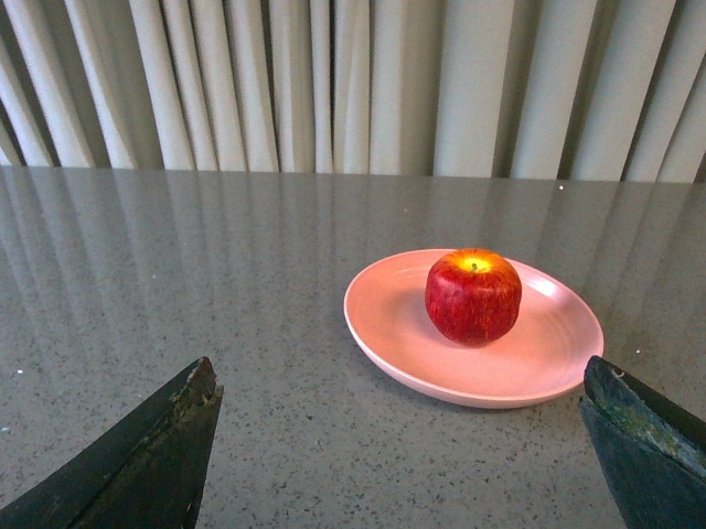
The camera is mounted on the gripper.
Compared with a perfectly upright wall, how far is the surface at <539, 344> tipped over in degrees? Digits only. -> 80
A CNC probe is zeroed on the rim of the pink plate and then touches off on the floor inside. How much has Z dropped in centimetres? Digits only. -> 2.2
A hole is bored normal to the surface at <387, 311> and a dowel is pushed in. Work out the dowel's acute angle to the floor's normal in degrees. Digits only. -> 13
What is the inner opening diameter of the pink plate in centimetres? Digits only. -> 18.6
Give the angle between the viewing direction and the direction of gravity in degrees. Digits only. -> 62
